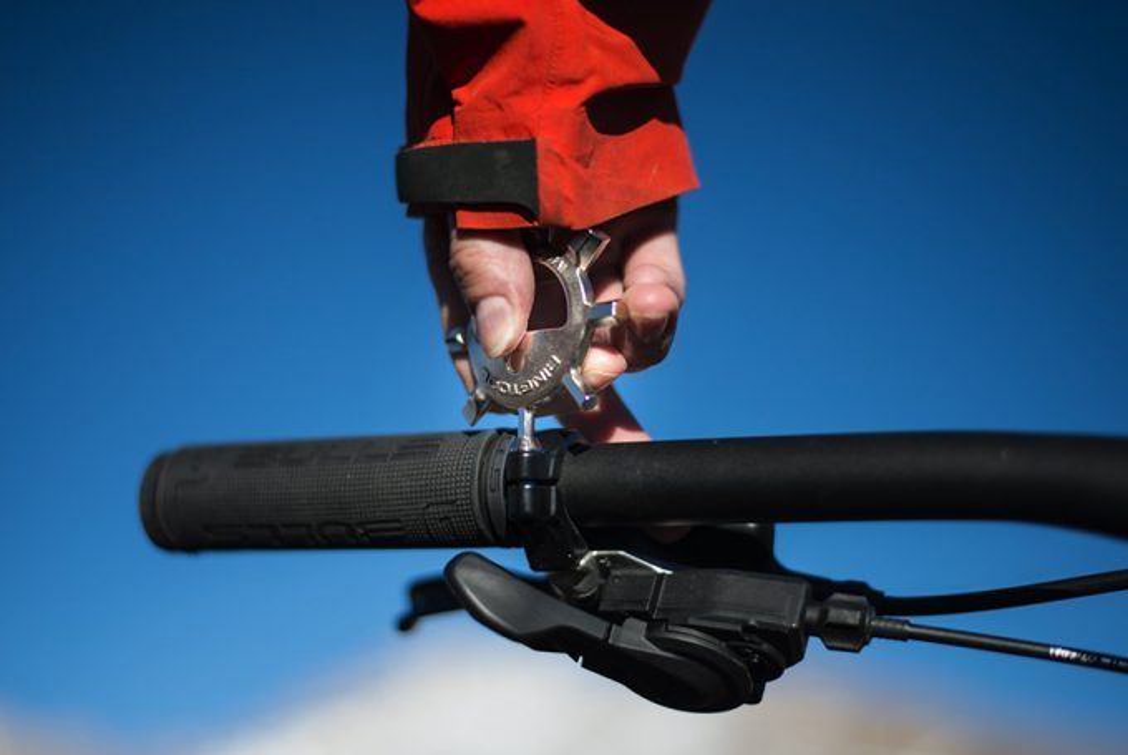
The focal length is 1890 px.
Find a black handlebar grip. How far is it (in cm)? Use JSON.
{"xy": [327, 495], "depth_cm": 54.9}
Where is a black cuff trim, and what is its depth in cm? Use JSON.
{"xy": [470, 175], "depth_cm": 53.8}
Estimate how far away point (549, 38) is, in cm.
52.8
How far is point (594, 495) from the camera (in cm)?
51.7
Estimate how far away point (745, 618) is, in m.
0.510
